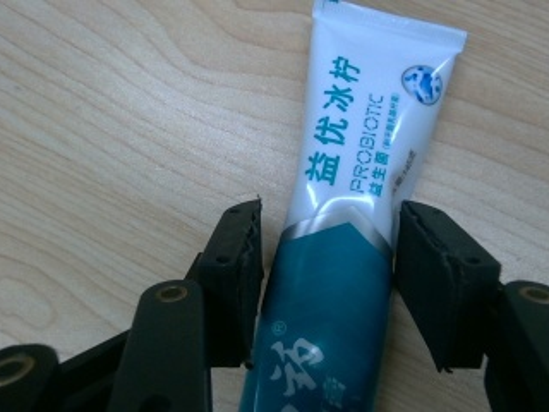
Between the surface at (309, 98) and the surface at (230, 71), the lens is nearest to the surface at (309, 98).
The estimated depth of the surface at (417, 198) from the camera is 4.4in.
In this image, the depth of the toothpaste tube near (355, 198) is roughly 3.6in.
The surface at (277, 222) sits 4.6in from the camera.
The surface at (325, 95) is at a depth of 3.9in.
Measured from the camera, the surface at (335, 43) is 4.1in away.
